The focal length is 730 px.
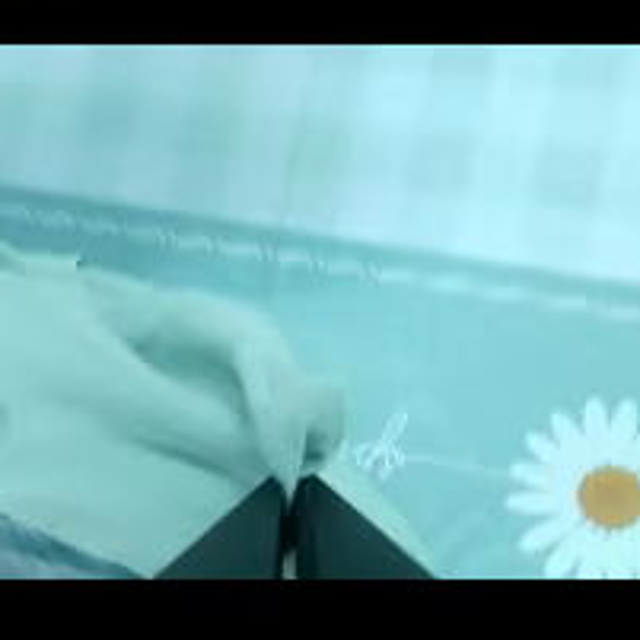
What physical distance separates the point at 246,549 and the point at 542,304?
36.4cm

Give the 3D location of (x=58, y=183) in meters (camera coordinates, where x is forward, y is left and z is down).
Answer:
(0.535, 0.192, -0.101)

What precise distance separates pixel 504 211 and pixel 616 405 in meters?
0.14

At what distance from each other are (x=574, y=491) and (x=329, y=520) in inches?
13.18

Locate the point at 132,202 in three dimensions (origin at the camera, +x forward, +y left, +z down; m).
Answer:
(0.523, 0.135, -0.085)

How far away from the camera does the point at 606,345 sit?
1.497ft

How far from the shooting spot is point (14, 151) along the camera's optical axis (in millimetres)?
544

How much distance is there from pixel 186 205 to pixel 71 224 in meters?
0.09

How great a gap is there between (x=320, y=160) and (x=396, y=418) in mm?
182

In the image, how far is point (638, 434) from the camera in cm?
44.6

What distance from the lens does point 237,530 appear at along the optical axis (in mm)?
151

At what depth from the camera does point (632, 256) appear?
46.2 cm

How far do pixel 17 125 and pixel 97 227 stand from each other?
0.10 meters

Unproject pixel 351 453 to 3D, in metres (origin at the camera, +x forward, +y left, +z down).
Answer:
(0.478, -0.021, 0.088)

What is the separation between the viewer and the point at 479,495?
18.12 inches

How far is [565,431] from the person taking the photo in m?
0.45

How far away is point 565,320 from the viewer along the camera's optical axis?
463mm

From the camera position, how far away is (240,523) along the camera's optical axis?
0.15 meters
